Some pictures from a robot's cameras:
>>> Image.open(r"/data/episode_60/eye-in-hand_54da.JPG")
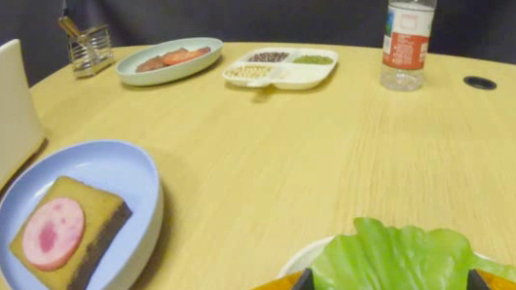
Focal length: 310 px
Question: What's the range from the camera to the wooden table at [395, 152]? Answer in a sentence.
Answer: The camera sees the wooden table at [395, 152] at a depth of 27.9 cm.

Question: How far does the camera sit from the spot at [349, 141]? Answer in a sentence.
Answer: In this image, the depth of the spot at [349, 141] is roughly 30.9 cm.

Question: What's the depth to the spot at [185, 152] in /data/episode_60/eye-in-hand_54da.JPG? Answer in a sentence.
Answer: Seen from the camera, the spot at [185, 152] in /data/episode_60/eye-in-hand_54da.JPG lies at a depth of 35.0 cm.

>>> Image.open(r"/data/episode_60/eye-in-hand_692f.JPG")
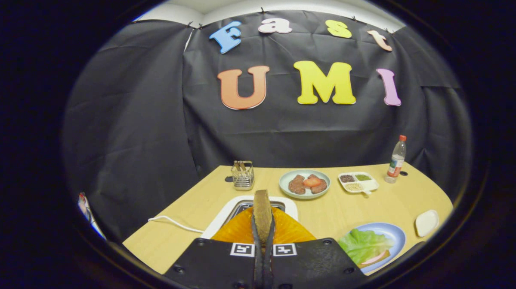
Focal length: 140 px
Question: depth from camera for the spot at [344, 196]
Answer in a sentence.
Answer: Along the camera's viewing axis, the spot at [344, 196] is 39.2 cm out.

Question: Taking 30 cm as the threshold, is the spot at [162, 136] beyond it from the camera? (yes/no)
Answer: Yes

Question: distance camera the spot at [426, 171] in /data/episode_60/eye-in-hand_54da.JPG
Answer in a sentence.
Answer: The distance from the camera to the spot at [426, 171] in /data/episode_60/eye-in-hand_54da.JPG comes out to 24.5 cm.

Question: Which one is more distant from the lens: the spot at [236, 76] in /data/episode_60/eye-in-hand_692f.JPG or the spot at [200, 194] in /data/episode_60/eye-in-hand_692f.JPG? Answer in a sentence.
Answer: Ranking the spot at [236, 76] in /data/episode_60/eye-in-hand_692f.JPG and the spot at [200, 194] in /data/episode_60/eye-in-hand_692f.JPG by depth, the farther comes out as the spot at [236, 76] in /data/episode_60/eye-in-hand_692f.JPG.

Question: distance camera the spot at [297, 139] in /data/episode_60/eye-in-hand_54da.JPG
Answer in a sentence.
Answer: From the lens, the spot at [297, 139] in /data/episode_60/eye-in-hand_54da.JPG is about 33.1 cm away.

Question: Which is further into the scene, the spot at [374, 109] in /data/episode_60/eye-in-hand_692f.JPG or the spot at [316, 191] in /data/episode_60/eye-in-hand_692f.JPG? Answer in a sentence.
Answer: From the camera's viewpoint, the farther of the spot at [374, 109] in /data/episode_60/eye-in-hand_692f.JPG and the spot at [316, 191] in /data/episode_60/eye-in-hand_692f.JPG is the spot at [374, 109] in /data/episode_60/eye-in-hand_692f.JPG.

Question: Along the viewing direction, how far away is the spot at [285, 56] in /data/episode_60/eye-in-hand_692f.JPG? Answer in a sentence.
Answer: The spot at [285, 56] in /data/episode_60/eye-in-hand_692f.JPG has a depth from the camera of 66.4 cm.

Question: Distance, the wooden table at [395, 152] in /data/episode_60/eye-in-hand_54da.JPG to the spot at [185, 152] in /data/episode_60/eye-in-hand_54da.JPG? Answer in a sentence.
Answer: The 3D distance between the wooden table at [395, 152] in /data/episode_60/eye-in-hand_54da.JPG and the spot at [185, 152] in /data/episode_60/eye-in-hand_54da.JPG comes to 22.7 cm.

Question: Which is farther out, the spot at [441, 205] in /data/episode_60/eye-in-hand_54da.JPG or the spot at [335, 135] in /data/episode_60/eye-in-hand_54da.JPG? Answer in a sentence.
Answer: Out of the spot at [441, 205] in /data/episode_60/eye-in-hand_54da.JPG and the spot at [335, 135] in /data/episode_60/eye-in-hand_54da.JPG, the one further from the camera is the spot at [335, 135] in /data/episode_60/eye-in-hand_54da.JPG.

